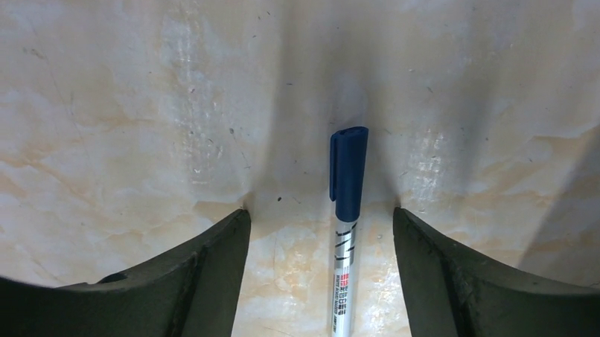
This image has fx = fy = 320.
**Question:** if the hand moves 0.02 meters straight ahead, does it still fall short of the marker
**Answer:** no

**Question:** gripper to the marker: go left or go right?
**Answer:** right

